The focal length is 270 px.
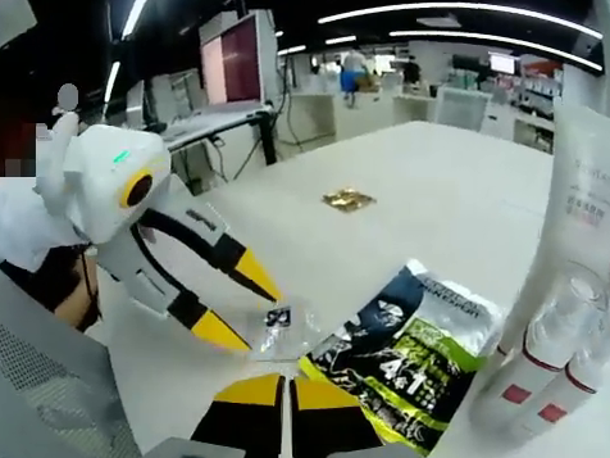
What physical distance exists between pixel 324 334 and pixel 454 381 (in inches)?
4.44

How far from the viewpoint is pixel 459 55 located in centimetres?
380.4

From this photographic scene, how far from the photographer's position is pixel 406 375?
16.4 centimetres

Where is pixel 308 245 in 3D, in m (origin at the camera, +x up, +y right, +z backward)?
(-0.020, 0.004, -0.327)

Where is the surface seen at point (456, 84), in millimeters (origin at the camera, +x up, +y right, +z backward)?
(2867, 2970, -4129)

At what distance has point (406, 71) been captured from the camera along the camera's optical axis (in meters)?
4.524

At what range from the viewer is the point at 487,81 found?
3.659m

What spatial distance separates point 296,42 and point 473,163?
5.213 m

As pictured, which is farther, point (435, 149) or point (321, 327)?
point (435, 149)

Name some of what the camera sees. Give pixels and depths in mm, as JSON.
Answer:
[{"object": "pouch", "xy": [408, 354], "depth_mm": 179}, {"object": "gold packet", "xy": [347, 199], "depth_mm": 419}, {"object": "sachet", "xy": [280, 316], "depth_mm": 234}]

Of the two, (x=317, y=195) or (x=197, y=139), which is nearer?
(x=317, y=195)

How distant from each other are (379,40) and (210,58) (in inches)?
206.67

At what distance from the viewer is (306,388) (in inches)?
3.50

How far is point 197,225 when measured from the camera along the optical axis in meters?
0.194

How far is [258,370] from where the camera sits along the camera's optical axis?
188 mm

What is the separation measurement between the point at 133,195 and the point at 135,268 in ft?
0.190

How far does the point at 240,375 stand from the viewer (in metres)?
0.184
